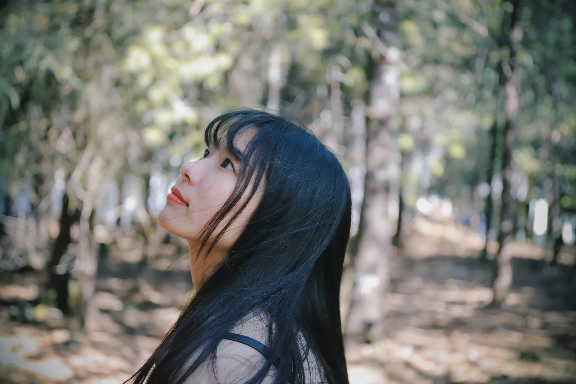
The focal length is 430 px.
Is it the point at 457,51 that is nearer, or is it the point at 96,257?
the point at 96,257

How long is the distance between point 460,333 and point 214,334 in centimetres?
700

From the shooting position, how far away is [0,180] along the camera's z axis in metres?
8.34

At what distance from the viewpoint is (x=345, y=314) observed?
249 inches

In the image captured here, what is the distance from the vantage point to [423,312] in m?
8.95

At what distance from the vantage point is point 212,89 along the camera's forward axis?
27.6 ft

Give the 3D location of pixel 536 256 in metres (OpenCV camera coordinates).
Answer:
(10.42, 2.69, 18.19)

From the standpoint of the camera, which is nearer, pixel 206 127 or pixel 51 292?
pixel 206 127

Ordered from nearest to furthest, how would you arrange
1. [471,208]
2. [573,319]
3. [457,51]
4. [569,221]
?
1. [573,319]
2. [457,51]
3. [569,221]
4. [471,208]

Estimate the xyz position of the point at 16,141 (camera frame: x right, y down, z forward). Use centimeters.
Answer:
(-370, -69, 593)

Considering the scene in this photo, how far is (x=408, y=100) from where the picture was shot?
1161cm

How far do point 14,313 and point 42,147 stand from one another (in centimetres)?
316

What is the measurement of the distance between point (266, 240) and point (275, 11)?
4584 millimetres

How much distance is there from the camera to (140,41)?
5.04 m

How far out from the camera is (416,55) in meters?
8.46

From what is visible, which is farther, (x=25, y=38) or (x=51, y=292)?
(x=51, y=292)

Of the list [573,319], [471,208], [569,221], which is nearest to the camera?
[573,319]

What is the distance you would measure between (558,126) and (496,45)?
20.3 ft

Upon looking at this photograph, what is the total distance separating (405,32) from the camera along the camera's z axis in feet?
21.6

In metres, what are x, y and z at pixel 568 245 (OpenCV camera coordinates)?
(14.11, 2.69, 21.86)

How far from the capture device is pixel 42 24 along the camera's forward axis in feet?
16.4

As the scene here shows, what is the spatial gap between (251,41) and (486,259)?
43.3ft

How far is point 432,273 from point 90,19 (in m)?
12.7
